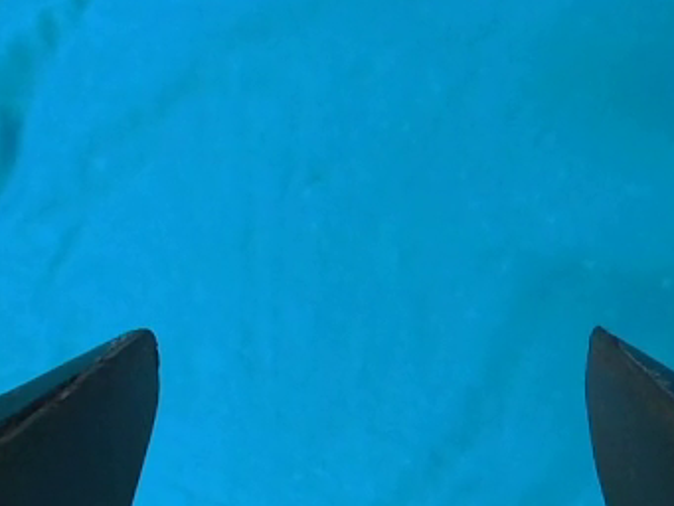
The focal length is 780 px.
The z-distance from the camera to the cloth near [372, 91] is 26.4 cm.
